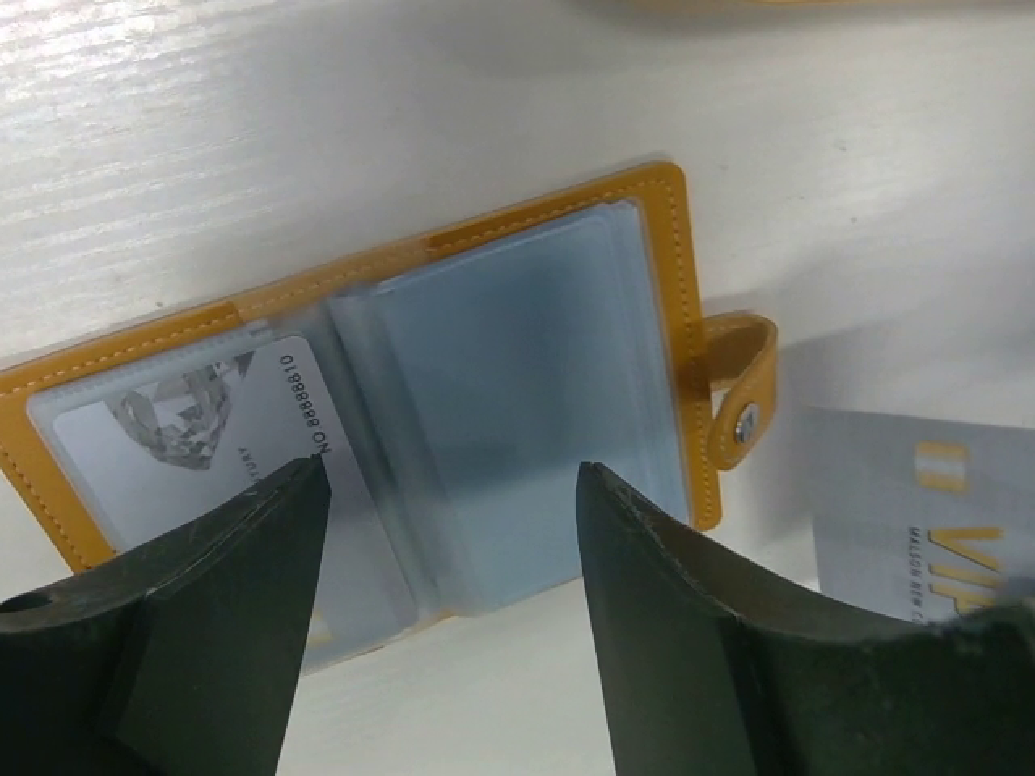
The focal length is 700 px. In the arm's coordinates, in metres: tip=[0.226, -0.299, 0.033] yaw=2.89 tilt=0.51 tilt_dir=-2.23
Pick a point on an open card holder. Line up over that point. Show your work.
Open card holder: at (494, 372)
Where the gripper would land: (442, 445)
Error right in the picture ≈ 0.012 m
Error up in the picture ≈ 0.017 m
Picture right, in the arm's axes = (cos(yaw), sin(yaw)) = (cos(2.89), sin(2.89)) = (-0.969, 0.249)
Picture up, in the arm's axes = (-sin(yaw), cos(yaw)) = (-0.249, -0.969)
Move = error right × picture right + error up × picture up = 0.012 × (-0.969, 0.249) + 0.017 × (-0.249, -0.969) = (-0.016, -0.013) m
Goal = tip + move = (0.226, -0.299) + (-0.016, -0.013) = (0.210, -0.312) m
Length of the move = √((-0.016)² + (-0.013)²) = 0.021 m
Lined up already (within 0.02 m)? 0.021 ≥ 0.02, so no
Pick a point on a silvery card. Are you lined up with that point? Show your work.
Silvery card: at (969, 503)
Where the gripper would land: (442, 445)
Error right in the picture ≈ 0.097 m
Error up in the picture ≈ 0.001 m
Picture right, in the arm's axes = (cos(yaw), sin(yaw)) = (cos(2.89), sin(2.89)) = (-0.969, 0.249)
Picture up, in the arm's axes = (-sin(yaw), cos(yaw)) = (-0.249, -0.969)
Move = error right × picture right + error up × picture up = 0.097 × (-0.969, 0.249) + 0.001 × (-0.249, -0.969) = (-0.094, 0.023) m
Goal = tip + move = (0.226, -0.299) + (-0.094, 0.023) = (0.132, -0.276) m
Length of the move = √((-0.094)² + 0.023²) = 0.097 m
Lined up (within 0.02 m)? 0.097 ≥ 0.02, so no
